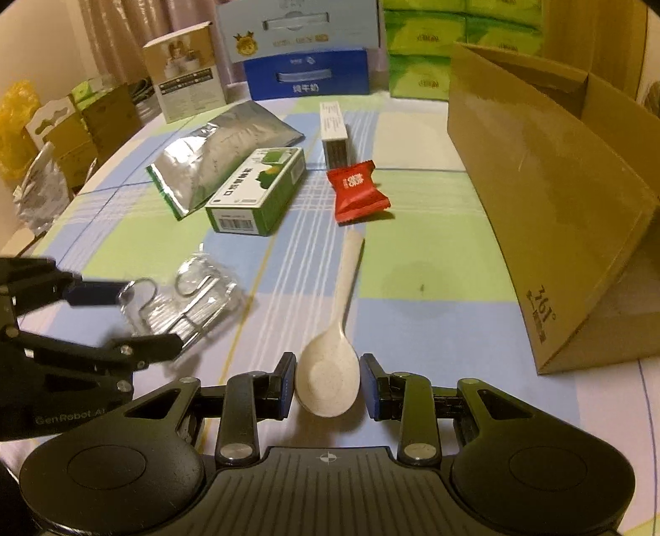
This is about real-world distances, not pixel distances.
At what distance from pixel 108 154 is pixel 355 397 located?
129.8cm

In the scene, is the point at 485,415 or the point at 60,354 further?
the point at 60,354

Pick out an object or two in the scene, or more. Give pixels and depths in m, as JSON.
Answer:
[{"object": "table", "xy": [412, 264], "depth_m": 0.219}, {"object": "red packet", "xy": [357, 192], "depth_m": 0.256}, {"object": "carton", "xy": [555, 231], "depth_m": 0.133}]

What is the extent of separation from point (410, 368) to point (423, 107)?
41.9 centimetres

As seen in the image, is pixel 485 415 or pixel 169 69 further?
pixel 169 69

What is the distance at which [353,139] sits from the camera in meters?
0.363

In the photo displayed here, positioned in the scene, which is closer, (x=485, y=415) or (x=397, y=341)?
(x=485, y=415)

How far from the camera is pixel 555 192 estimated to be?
0.423 feet

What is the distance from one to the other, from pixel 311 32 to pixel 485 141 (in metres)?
0.367

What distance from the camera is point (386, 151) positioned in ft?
1.107

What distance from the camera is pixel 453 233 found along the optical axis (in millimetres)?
238

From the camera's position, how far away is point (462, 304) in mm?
191

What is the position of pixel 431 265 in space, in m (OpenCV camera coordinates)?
(0.073, -0.002, 0.216)

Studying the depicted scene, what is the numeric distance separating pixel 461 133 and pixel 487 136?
88mm

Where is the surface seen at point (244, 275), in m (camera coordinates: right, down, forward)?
(-0.064, 0.005, 0.228)

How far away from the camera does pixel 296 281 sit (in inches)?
8.60

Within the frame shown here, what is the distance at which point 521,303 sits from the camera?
179 mm

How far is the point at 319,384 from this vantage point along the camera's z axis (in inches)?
5.42
